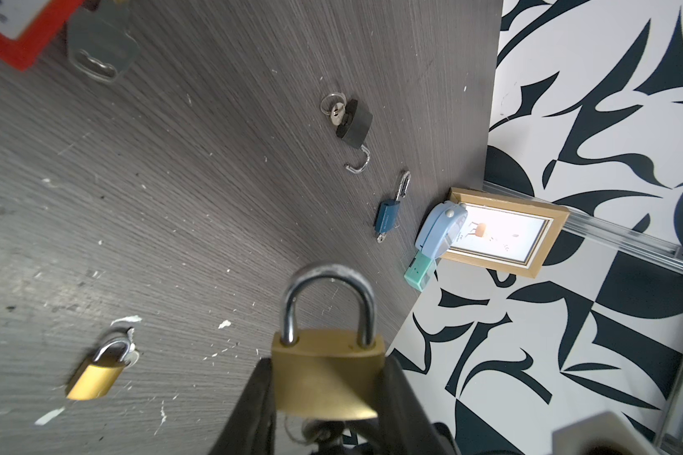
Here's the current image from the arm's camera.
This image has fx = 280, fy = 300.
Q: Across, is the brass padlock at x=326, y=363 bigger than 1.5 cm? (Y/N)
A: Y
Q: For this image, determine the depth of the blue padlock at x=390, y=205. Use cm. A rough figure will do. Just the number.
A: 34
